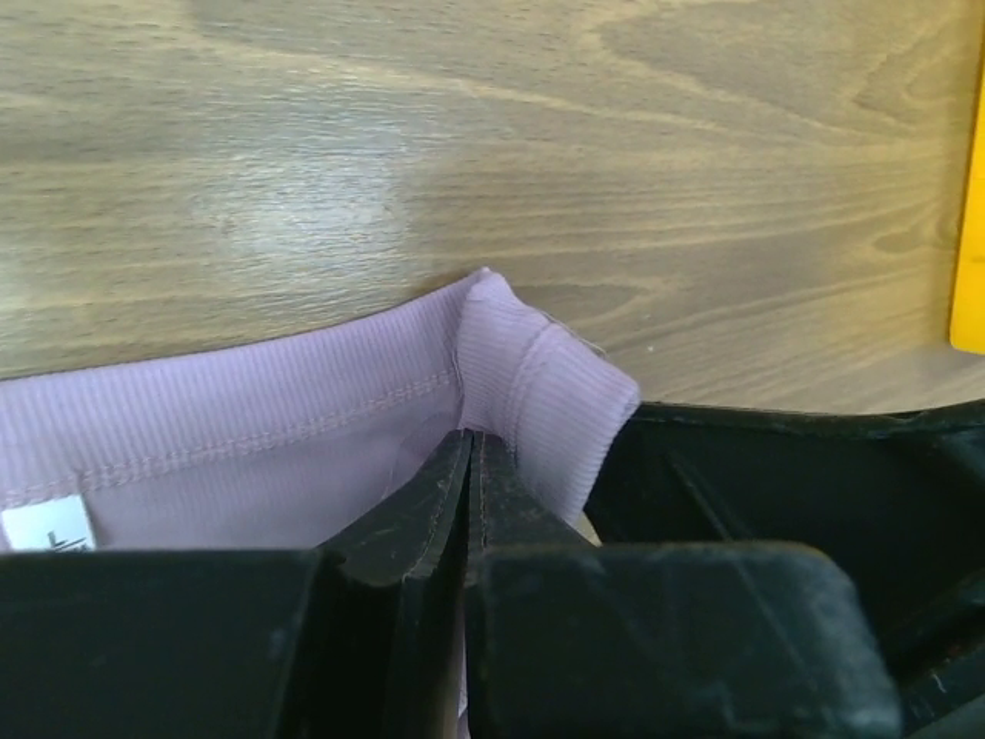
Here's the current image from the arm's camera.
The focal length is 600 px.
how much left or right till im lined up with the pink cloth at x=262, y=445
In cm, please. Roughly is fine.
Left: 5 cm
